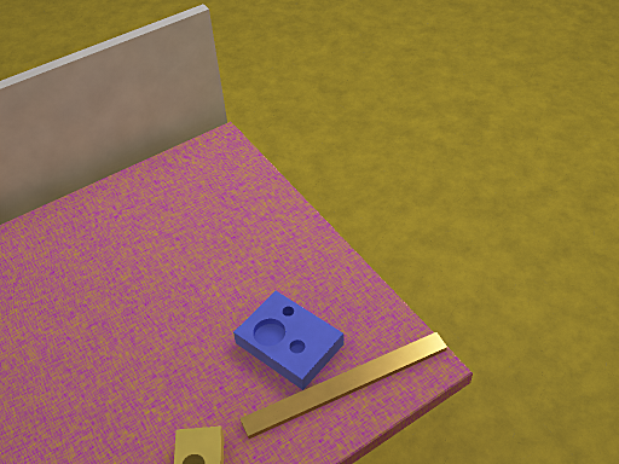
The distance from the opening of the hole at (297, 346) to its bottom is 1.1 centimetres.
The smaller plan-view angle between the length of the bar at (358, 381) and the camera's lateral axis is 25 degrees.
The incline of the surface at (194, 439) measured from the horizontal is 0 degrees.
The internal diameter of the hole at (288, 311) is 1.7 centimetres.
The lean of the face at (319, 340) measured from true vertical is 90 degrees.
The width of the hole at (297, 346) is 2.2 centimetres.
